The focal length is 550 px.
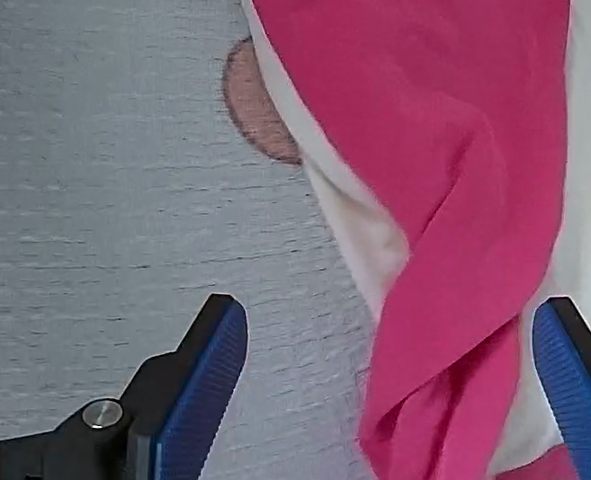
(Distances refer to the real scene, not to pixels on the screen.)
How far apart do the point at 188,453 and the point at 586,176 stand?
24.0cm

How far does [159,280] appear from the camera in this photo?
170 millimetres

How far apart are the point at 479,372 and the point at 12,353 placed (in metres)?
0.144

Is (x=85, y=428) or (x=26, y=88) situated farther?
(x=26, y=88)

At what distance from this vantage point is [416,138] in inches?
7.02

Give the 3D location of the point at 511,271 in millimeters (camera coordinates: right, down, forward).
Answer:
(71, 12, 175)

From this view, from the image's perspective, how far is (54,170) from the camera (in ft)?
0.527

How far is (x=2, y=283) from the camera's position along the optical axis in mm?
151

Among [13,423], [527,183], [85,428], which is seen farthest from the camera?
[527,183]

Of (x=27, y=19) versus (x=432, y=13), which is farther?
(x=432, y=13)

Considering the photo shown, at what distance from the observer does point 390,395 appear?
0.167 meters

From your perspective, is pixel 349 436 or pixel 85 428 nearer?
pixel 85 428

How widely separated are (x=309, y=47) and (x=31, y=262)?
11.6 centimetres

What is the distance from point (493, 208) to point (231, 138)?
0.300 ft

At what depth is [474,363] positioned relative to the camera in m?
0.169

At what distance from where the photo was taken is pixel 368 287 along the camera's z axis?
0.191 m

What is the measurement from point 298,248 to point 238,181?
0.030 metres

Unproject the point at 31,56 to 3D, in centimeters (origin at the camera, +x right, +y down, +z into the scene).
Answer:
(-8.8, -5.5, 16.0)

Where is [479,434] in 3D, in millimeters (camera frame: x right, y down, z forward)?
(55, 63, 161)

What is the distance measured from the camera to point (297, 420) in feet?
0.591

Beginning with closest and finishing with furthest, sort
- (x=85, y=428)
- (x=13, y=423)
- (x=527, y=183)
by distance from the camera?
1. (x=85, y=428)
2. (x=13, y=423)
3. (x=527, y=183)

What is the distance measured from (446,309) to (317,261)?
0.047 m

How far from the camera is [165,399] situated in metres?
0.084
